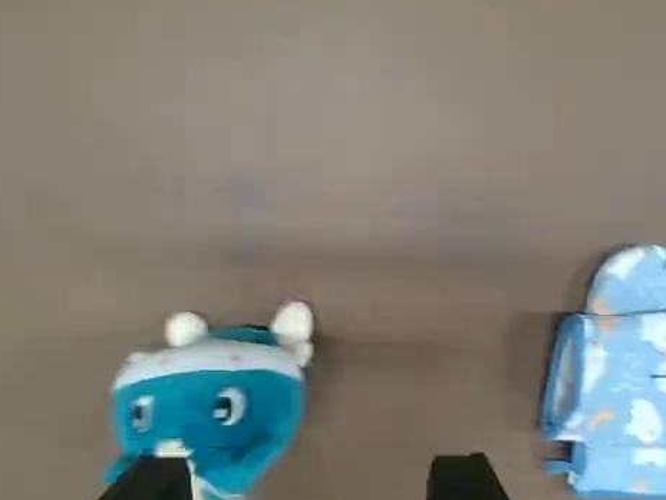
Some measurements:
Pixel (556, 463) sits 55.0 cm from the camera.
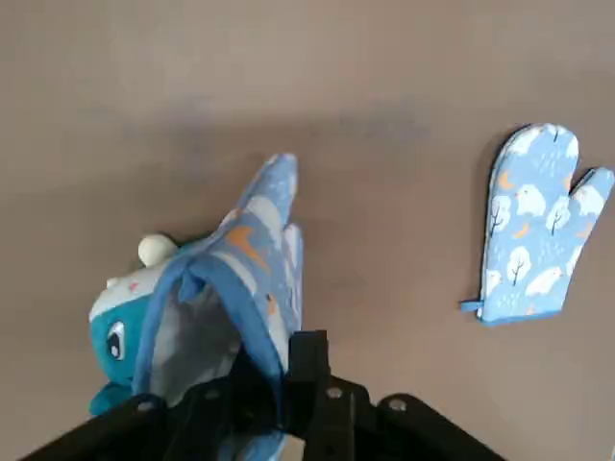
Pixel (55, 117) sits 33.6 cm from the camera.
